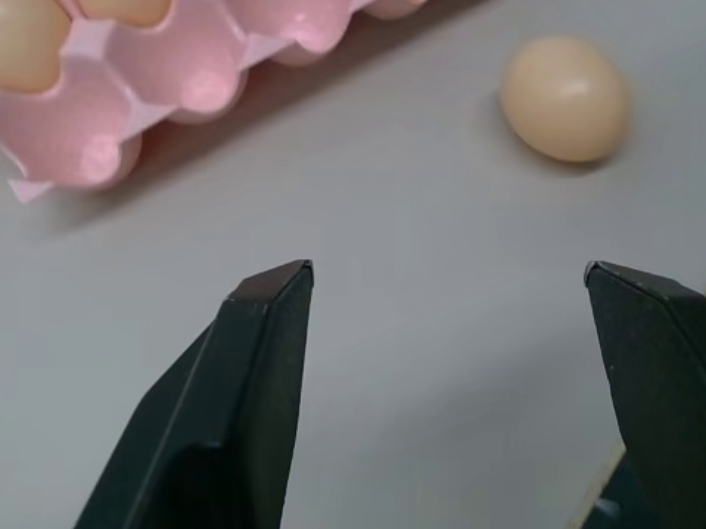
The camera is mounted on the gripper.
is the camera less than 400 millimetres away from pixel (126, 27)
Yes.
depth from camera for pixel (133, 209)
Depth: 212 millimetres.
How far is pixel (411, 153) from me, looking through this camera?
I'd say 210 millimetres.
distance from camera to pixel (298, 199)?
It's roughly 207 millimetres from the lens.
